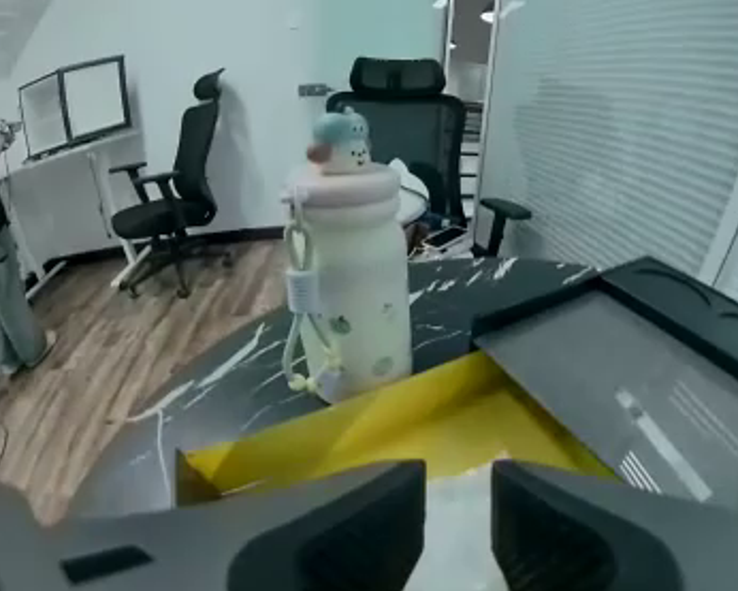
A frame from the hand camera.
Work out how far the white bottle at (350,284) is from the camera's viewpoint. -> about 17.9 cm
Work out how far pixel (233,280) is from the camera's viewpoint. -> about 198.6 cm
Work out how far pixel (225,195) is from the camera's viewpoint. -> about 223.4 cm
Work out how far the grey lid at (660,376) is from the camera's viewpoint. -> about 15.2 cm
Work out how far the open yellow box at (338,421) is from the camera's viewpoint. -> about 18.9 cm
Work out how far pixel (338,461) is from the camera's viewpoint. -> about 19.8 cm
